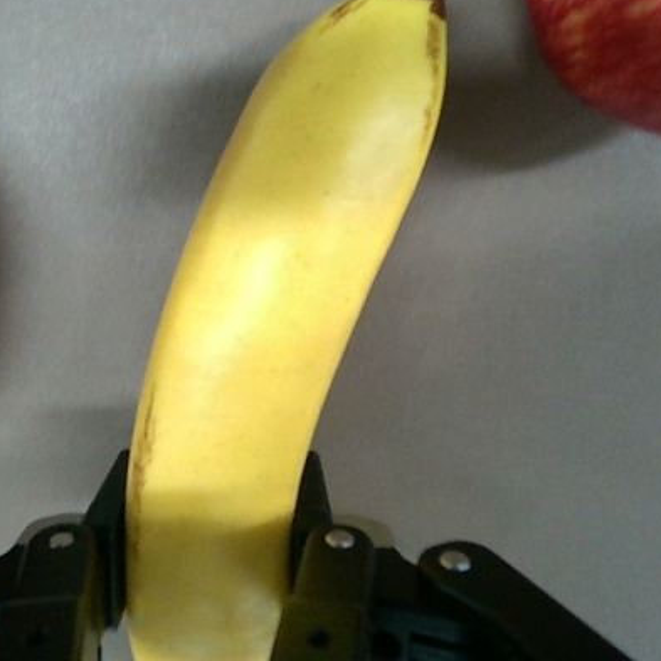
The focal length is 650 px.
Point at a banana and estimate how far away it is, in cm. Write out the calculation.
Position in the image: (313, 182)
Endpoints: (172, 284), (347, 340)
Apparent span = √((347 − 172)² + (340 − 284)²) = 184 px
Physical span ≈ 3.4 cm
Depth = focal length × physical span ÷ apparent span = 650 × 3.4 ÷ 184 = 12.0 cm
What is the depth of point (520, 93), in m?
0.155
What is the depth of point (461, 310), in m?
0.168
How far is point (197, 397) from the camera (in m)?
0.119
